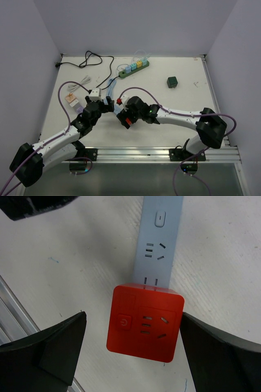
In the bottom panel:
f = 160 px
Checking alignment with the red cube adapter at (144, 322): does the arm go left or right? Right.
